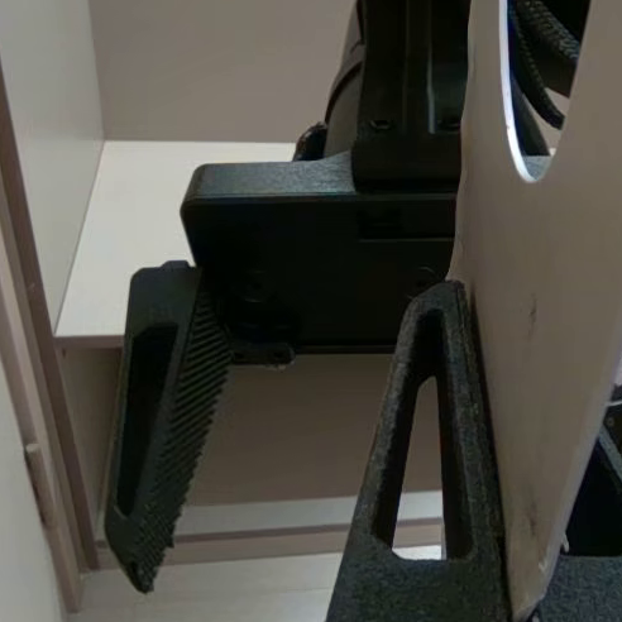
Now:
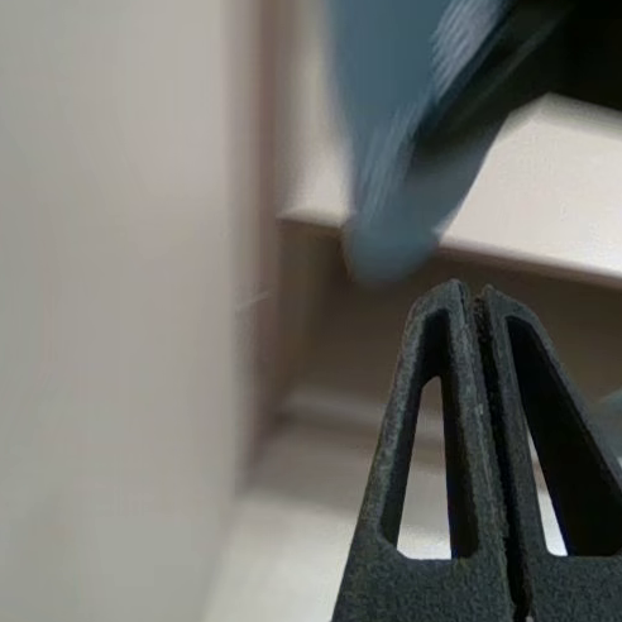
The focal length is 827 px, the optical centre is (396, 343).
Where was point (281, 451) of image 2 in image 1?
[102, 581]
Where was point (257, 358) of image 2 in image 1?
[54, 501]
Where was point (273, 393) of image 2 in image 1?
[80, 525]
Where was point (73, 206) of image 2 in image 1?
out of view
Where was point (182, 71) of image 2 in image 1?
out of view
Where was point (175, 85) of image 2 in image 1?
out of view
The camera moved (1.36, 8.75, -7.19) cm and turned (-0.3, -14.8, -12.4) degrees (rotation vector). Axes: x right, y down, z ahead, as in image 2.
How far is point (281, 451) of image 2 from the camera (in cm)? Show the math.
In image 1: (102, 581)
Lens distortion: small
Corrected for the turn = (102, 581) rotated by (0.3, 14.8, 12.4) degrees = (286, 520)
Parallax in y = 520 - 451 = 69 px
Pixels from centre = 520 - 343 = 177 px
Depth = (focal length × move down - pixels from centre × move ahead) / parallax = (827 × 8.75 - 177 × (-7.19)) / 69 = (7236.25 - (-1272.63)) / 69 = 8508.88 / 69 = 123.3 cm
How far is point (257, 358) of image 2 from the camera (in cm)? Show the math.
In image 1: (54, 501)
Lens distortion: small
Corrected for the turn = (54, 501) rotated by (0.3, 14.8, 12.4) degrees = (260, 436)
Parallax in y = 436 - 358 = 78 px
Pixels from centre = 436 - 343 = 93 px
Depth = (focal length × move down - pixels from centre × move ahead) / parallax = (827 × 8.75 - 93 × (-7.19)) / 78 = (7236.25 - (-668.67)) / 78 = 7904.92 / 78 = 101.3 cm
